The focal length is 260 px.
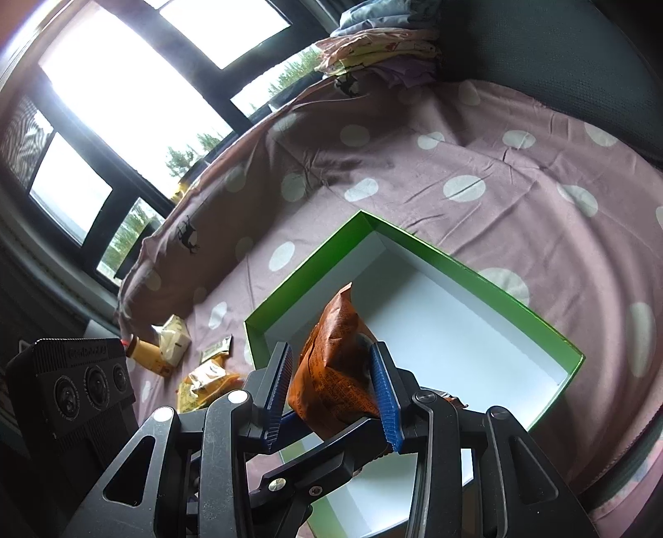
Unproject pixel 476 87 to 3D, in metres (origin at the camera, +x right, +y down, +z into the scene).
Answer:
(0.319, -0.424, 0.360)

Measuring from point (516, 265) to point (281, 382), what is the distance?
0.25m

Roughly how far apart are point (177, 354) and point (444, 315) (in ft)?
1.91

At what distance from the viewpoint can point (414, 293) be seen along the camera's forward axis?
27.1cm

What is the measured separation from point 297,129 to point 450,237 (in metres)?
0.46

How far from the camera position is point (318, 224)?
471 mm

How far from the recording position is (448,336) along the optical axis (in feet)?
0.72

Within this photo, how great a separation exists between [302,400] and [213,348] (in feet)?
1.34

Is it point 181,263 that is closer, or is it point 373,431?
point 373,431

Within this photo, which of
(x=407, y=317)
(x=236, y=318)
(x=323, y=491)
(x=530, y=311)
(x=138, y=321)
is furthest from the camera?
(x=138, y=321)

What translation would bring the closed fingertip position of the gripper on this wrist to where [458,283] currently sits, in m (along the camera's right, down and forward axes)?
(0.111, -0.036, 0.073)

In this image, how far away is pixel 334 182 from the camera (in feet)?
1.69

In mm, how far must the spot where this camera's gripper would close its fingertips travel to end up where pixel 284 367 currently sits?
34

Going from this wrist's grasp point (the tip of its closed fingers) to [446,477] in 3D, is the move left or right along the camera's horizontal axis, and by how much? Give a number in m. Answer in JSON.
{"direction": "right", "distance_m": 0.027}

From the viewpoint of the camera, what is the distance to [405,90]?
47.9 centimetres

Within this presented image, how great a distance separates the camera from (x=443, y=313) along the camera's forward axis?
236 millimetres

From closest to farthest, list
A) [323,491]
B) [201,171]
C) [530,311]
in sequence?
[323,491], [530,311], [201,171]

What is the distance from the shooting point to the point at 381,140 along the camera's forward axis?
0.50 meters

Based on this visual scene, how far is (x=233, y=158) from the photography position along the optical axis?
0.59m

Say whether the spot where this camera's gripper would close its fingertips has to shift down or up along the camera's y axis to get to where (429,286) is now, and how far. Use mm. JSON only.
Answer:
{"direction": "up", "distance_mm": 33}

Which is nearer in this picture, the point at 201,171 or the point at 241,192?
the point at 241,192

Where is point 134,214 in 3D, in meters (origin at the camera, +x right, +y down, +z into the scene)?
(-1.081, -0.380, 1.078)

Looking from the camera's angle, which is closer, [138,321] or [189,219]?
[189,219]

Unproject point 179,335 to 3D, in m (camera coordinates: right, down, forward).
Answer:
(-0.357, 0.124, 0.524)

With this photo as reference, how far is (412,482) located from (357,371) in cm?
14.4

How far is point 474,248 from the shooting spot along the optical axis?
10.24 inches

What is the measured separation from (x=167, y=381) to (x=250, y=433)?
636 mm
